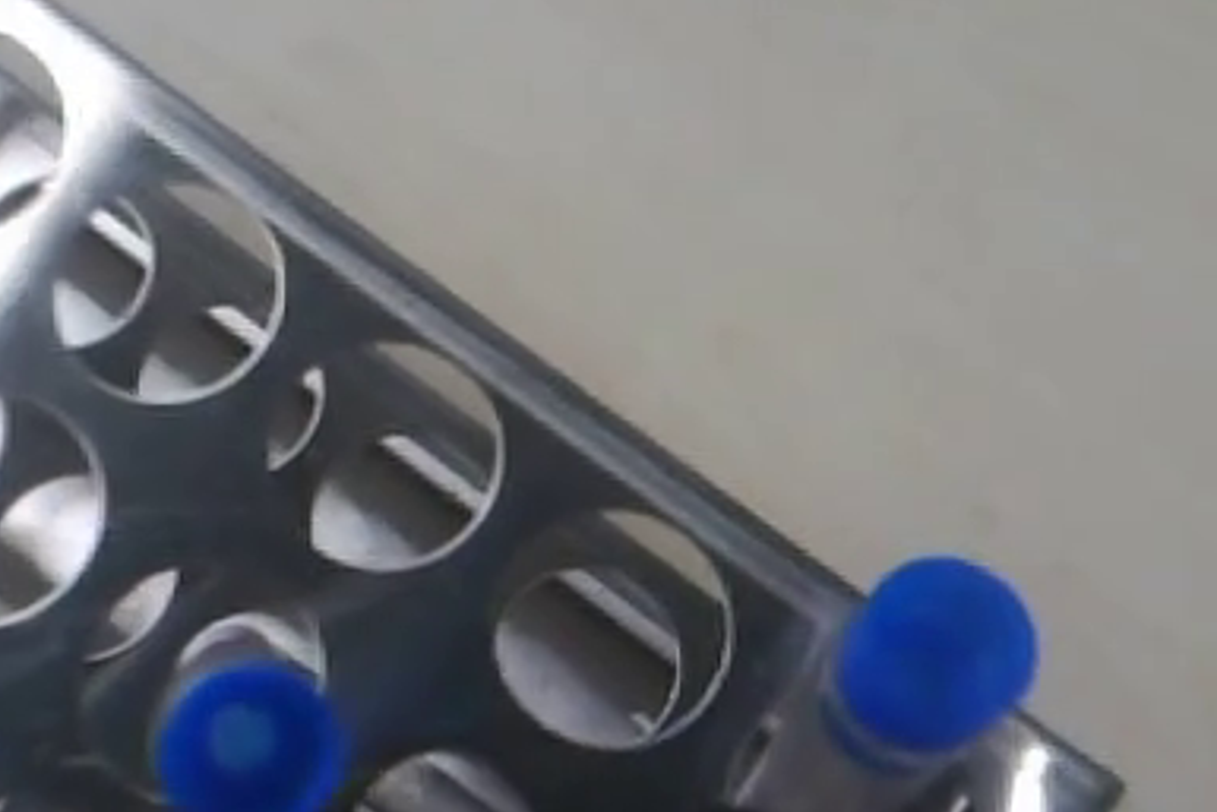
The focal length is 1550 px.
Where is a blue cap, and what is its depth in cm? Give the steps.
Pixel: (251, 747)
Edge pixels: (173, 799), (330, 705)
Size in pixels = √((330 − 173)² + (799 − 705)²) = 183 px
Actual size ≈ 1.2 cm
Depth = focal length × actual size / size in pixels = 1550 × 1.2 / 183 = 10.2 cm
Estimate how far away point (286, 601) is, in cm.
13.9
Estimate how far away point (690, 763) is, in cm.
13.5
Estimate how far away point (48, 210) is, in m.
0.148
